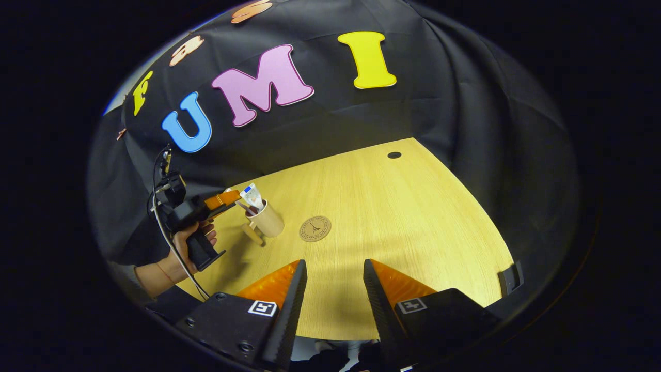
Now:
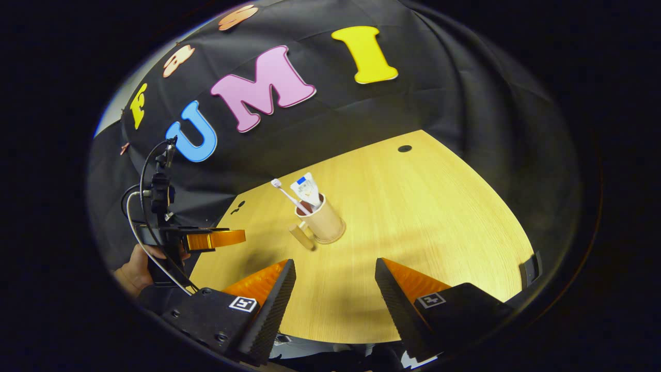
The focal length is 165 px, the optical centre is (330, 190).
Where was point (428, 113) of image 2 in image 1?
[421, 122]
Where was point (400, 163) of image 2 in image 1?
[388, 168]
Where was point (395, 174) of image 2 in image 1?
[383, 179]
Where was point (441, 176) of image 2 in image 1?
[426, 185]
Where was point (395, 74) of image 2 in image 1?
[394, 82]
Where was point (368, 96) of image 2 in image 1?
[365, 101]
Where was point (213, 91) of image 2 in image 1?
[214, 84]
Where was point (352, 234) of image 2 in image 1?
[337, 235]
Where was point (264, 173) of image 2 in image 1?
[253, 169]
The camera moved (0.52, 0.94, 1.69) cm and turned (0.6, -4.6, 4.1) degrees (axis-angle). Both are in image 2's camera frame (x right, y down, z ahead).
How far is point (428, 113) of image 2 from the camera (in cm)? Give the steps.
In image 1: (421, 122)
Lens distortion: too large to triangulate
Depth by eye ≈ 54.2 cm
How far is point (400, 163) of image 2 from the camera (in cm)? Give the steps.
In image 1: (388, 168)
Lens distortion: too large to triangulate
Depth by eye ≈ 48.1 cm
